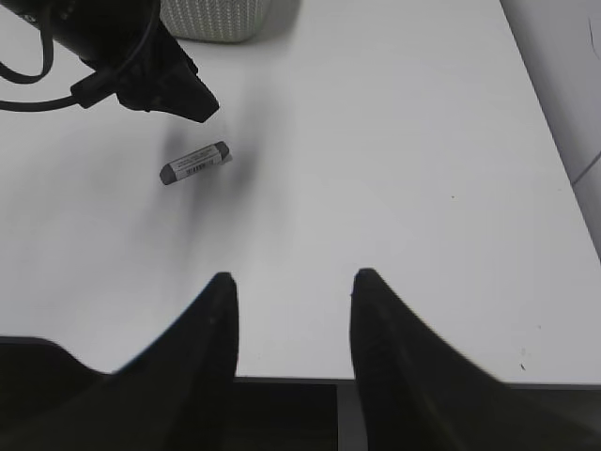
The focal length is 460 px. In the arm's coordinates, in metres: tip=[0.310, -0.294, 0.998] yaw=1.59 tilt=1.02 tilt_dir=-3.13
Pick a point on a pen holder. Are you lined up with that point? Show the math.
Pen holder: pixel (213, 21)
Where the gripper would land if lowered straight down: (291, 436)
Offset right in the picture ≈ -0.078 m
Offset up in the picture ≈ 0.389 m
Picture right, in the arm's axes = (cos(yaw), sin(yaw)) = (cos(1.59), sin(1.59)) = (-0.019, 1.000)
Picture up, in the arm's axes = (-sin(yaw), cos(yaw)) = (-1.000, -0.019)
Move = offset right × picture right + offset up × picture up = -0.078 × (-0.019, 1.000) + 0.389 × (-1.000, -0.019) = (-0.388, -0.085) m
New position = tip + move = (0.310, -0.294) + (-0.388, -0.085) = (-0.078, -0.379) m
Length of the move = √((-0.388)² + (-0.085)²) = 0.397 m
Lined up (within 0.02 m)? 0.397 ≥ 0.02, so no
